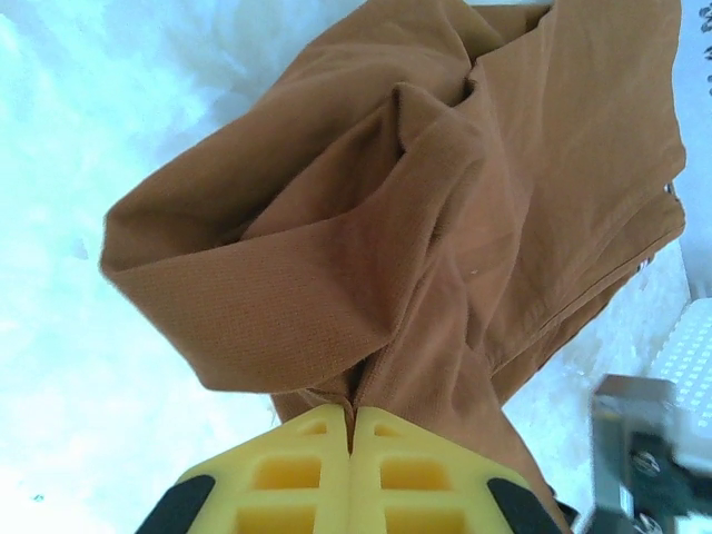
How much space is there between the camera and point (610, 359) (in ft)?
1.464

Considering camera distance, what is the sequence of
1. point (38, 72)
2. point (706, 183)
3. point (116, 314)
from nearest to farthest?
point (38, 72) < point (116, 314) < point (706, 183)

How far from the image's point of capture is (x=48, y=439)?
0.610 ft

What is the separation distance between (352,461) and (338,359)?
1.30 inches

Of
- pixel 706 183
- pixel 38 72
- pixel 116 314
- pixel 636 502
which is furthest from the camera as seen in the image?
pixel 706 183

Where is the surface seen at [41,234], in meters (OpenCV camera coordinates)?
(-0.123, -0.015, 0.174)

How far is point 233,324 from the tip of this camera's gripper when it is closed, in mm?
35

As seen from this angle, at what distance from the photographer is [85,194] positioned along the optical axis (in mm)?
180

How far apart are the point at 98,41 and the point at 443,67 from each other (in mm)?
159

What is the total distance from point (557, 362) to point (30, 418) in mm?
386

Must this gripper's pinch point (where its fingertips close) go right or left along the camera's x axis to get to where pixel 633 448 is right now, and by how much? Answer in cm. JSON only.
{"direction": "right", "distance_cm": 8.8}

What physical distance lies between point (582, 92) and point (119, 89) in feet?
0.989

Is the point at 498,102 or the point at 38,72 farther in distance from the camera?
the point at 498,102

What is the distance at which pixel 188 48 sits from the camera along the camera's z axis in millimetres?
192

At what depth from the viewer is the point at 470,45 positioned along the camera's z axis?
10.00 inches

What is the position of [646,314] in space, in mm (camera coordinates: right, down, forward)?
(327, 48, 475)

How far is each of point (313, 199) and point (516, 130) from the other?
204mm

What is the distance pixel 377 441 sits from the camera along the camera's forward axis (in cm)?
7.5

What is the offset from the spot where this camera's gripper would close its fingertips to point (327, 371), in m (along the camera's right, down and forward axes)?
(-0.006, -0.012, 0.005)

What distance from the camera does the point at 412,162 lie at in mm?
130

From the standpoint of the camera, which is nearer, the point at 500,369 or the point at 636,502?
the point at 636,502

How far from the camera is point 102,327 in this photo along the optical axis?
0.191 m

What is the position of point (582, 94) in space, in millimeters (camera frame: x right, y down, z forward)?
(170, -128, 315)

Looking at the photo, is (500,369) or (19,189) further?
(500,369)

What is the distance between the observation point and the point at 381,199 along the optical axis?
0.423 feet

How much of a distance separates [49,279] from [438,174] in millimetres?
160

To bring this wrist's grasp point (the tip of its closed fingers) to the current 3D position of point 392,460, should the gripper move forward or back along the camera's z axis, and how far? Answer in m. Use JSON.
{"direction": "back", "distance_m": 0.022}
